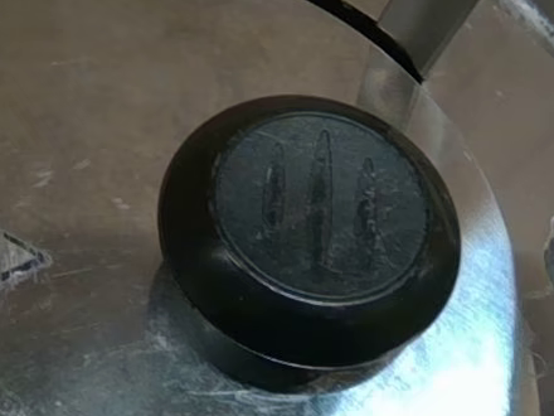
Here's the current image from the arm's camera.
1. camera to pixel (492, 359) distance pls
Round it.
14 cm
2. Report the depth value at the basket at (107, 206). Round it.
Not visible
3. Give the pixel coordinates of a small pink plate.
Not in frame
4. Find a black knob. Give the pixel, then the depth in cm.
(310, 236), 12 cm
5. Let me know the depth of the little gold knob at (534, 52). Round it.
Not in view
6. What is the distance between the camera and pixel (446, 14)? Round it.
17 cm
